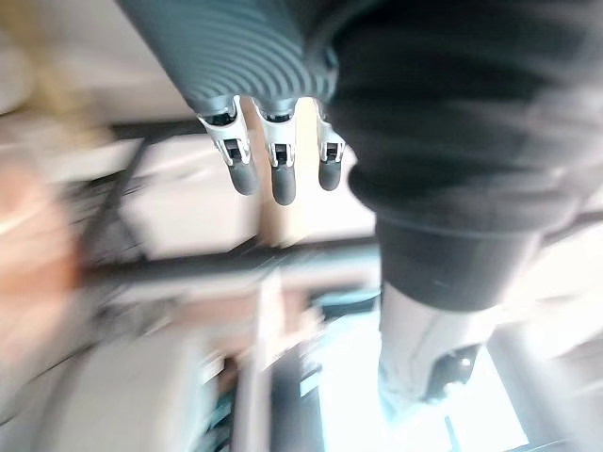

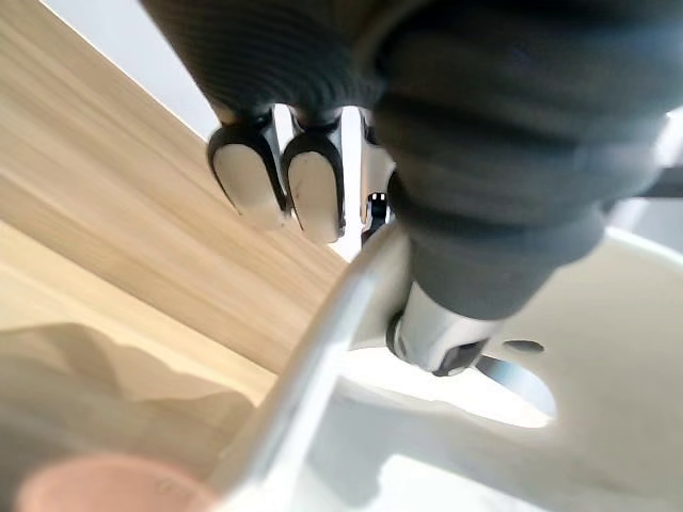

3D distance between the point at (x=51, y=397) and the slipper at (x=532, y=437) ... 19.1 cm
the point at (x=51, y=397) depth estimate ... 7.7 cm
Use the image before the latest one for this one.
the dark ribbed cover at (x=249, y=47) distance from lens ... 5.1 cm
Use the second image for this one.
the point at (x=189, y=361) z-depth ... 11.5 cm
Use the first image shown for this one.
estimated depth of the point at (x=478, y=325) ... 7.4 cm
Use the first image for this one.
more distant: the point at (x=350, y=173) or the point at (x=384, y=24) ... the point at (x=350, y=173)
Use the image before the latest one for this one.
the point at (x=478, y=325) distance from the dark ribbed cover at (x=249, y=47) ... 8.2 cm
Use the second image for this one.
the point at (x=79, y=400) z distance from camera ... 8.1 cm
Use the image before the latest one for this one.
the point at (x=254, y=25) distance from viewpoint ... 4.6 cm
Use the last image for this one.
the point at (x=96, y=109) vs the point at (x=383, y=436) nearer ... the point at (x=96, y=109)
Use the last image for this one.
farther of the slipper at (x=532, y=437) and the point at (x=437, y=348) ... the slipper at (x=532, y=437)
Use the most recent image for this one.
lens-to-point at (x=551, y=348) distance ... 12.3 cm
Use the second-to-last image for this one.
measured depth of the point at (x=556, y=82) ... 4.0 cm
